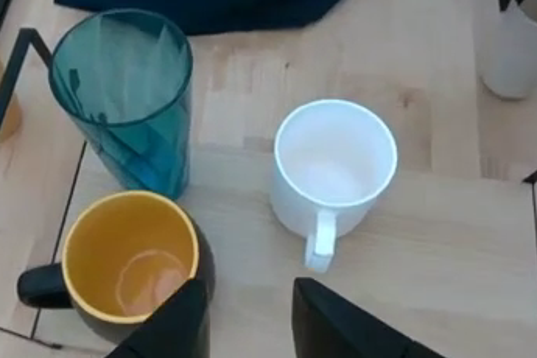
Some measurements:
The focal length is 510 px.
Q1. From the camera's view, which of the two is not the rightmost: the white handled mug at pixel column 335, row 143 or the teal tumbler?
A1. the teal tumbler

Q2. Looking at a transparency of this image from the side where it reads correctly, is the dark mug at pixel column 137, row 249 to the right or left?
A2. left

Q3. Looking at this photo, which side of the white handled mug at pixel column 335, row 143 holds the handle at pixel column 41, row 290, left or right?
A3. left

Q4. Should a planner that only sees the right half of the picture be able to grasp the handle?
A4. no

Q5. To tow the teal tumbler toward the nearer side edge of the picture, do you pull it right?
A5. no

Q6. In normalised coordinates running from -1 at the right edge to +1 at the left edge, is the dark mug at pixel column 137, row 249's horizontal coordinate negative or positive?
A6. positive

